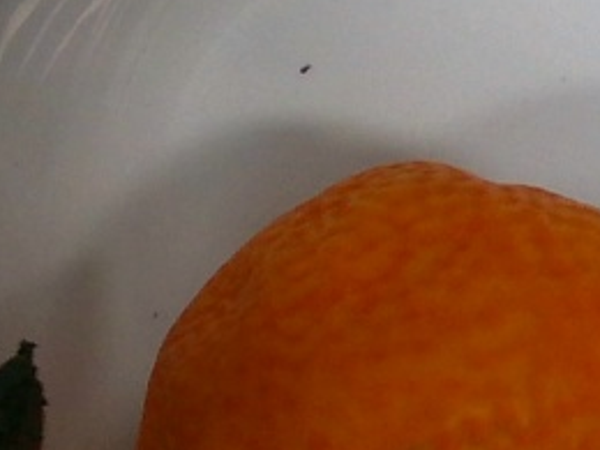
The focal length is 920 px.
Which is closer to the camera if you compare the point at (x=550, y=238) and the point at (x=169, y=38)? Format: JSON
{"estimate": "point at (x=550, y=238)"}
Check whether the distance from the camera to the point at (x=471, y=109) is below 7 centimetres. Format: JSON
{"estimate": false}
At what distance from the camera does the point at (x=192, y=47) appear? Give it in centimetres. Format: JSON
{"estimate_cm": 13.7}
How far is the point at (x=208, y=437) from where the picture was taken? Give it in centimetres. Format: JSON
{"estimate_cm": 8.6}
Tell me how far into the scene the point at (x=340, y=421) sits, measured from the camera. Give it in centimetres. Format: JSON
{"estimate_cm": 7.9}
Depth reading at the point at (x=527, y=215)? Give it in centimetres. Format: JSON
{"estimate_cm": 9.1}
